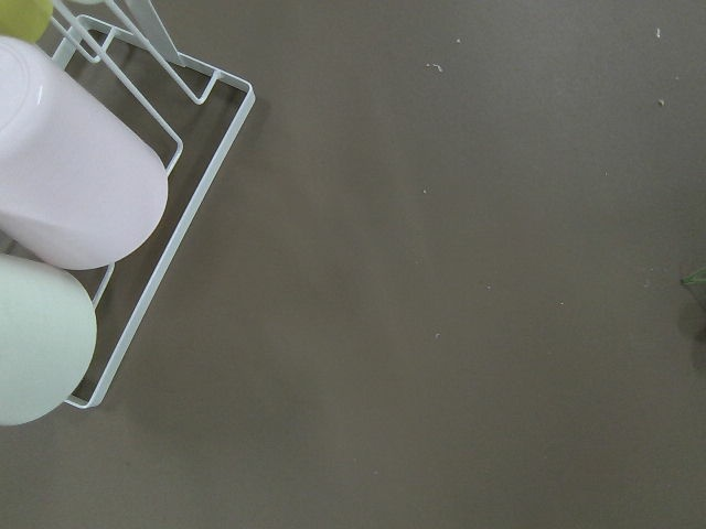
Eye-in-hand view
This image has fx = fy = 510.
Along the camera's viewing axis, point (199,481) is 30.4 cm out.
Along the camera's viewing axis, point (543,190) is 34.4 cm out.
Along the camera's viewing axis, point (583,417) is 31.8 cm out.
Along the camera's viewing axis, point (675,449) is 31.7 cm out.
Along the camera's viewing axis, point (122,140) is 22.2 cm out.
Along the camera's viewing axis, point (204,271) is 32.7 cm out.
